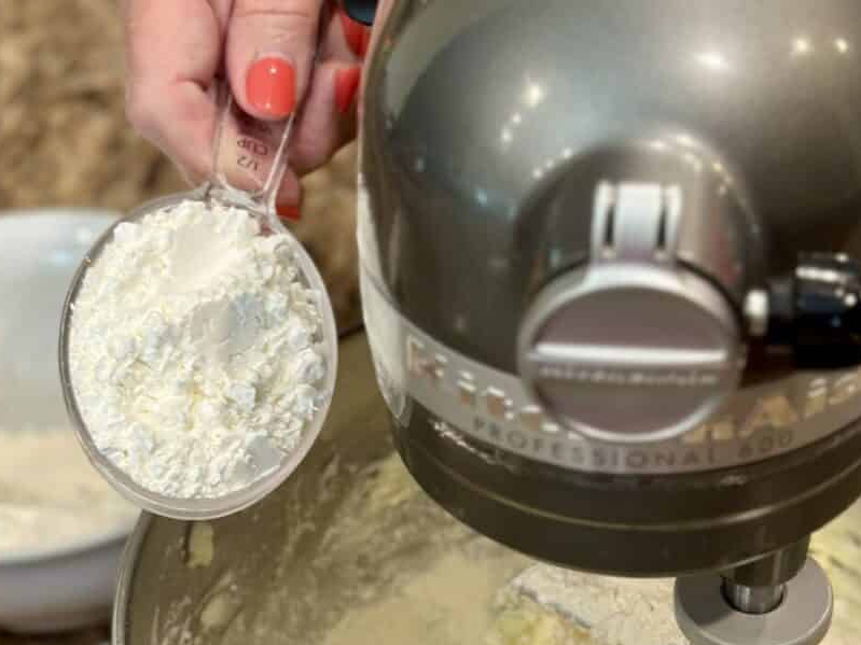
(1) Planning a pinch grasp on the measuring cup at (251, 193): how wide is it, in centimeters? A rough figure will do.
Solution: 8 centimeters
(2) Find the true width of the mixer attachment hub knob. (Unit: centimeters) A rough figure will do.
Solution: 6 centimeters
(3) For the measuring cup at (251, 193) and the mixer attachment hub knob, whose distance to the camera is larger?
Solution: The measuring cup
